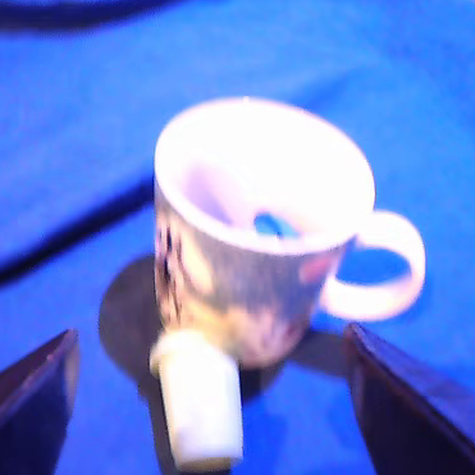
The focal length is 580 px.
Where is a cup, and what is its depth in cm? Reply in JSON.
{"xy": [237, 159], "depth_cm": 25.2}
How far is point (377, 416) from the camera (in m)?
0.107
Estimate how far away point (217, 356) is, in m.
0.217
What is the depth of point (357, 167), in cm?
22.3
